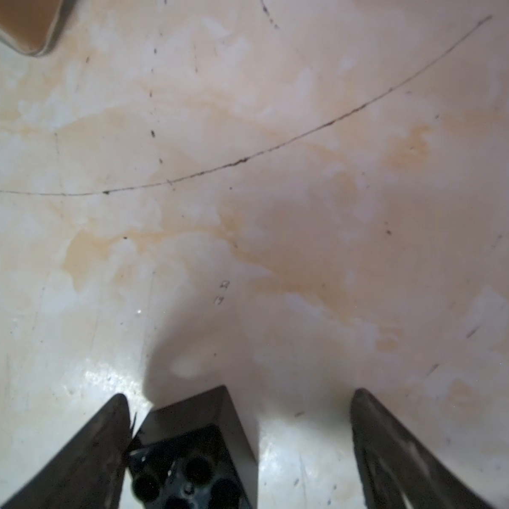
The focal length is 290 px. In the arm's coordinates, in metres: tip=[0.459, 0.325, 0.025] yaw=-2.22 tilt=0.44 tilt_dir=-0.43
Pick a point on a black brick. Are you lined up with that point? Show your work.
Black brick: at (194, 454)
Spot straight below the gripper: (241, 407)
Error right in the image ≈ -0.011 m
Error up in the image ≈ -0.003 m
Image right, in the arm's axes = (cos(yaw), sin(yaw)) = (cos(-2.22), sin(-2.22)) = (-0.605, -0.797)
Image up, in the arm's axes = (-sin(yaw), cos(yaw)) = (0.797, -0.605)
Move = error right * image right + error up * image up = -0.011 * (-0.605, -0.797) + (-0.003) * (0.797, -0.605) = (0.004, 0.011) m
New position = tip + move = (0.459, 0.325) + (0.004, 0.011) = (0.463, 0.336) m
Distance to move = sqrt(0.004^2 + 0.011^2) = 0.012 m
Lined up (within 0.02 m)? 0.012 < 0.02, so yes
